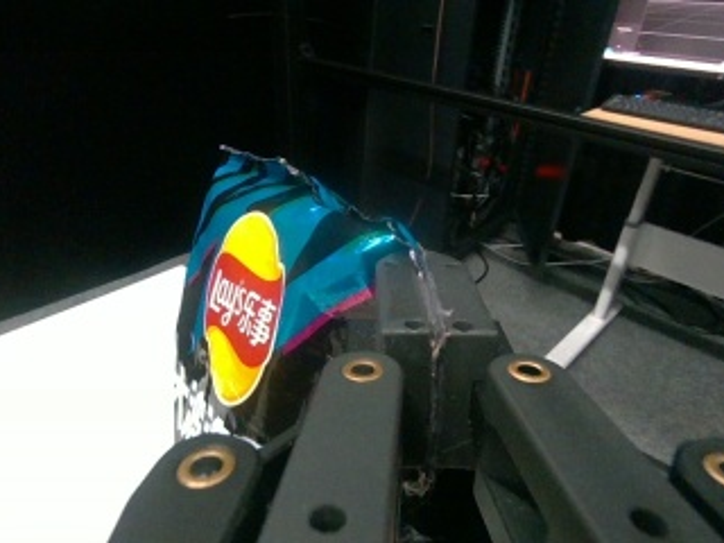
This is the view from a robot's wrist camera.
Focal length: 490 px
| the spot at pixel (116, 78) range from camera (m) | 1.19 |
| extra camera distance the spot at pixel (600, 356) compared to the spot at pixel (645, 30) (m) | 0.29 |
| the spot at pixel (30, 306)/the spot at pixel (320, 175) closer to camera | spot at pixel (30, 306) |
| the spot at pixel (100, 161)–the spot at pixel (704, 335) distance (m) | 1.95 |
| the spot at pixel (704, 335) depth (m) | 1.65 |
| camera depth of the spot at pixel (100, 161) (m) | 1.27 |
